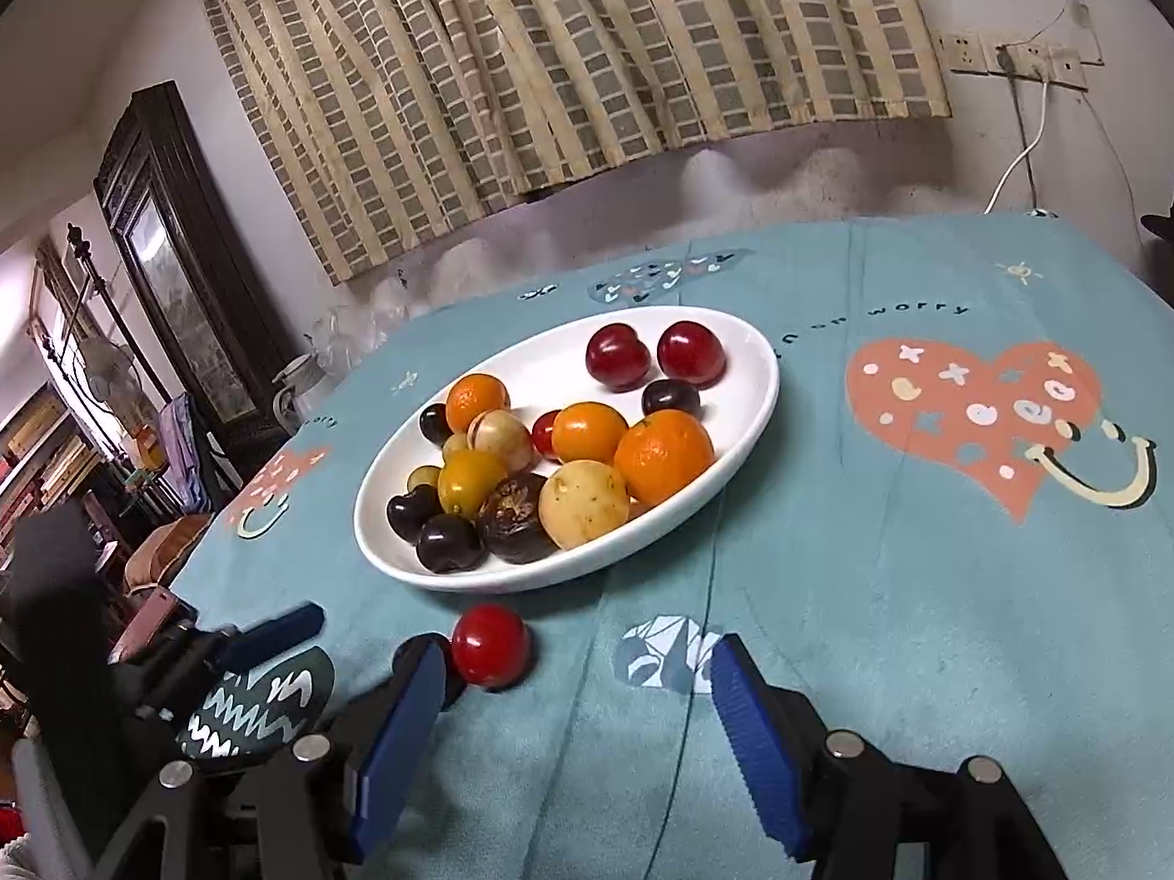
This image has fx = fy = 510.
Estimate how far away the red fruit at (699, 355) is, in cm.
29.5
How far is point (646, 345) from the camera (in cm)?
34.0
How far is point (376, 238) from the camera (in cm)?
101.4
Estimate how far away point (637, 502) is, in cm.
22.3
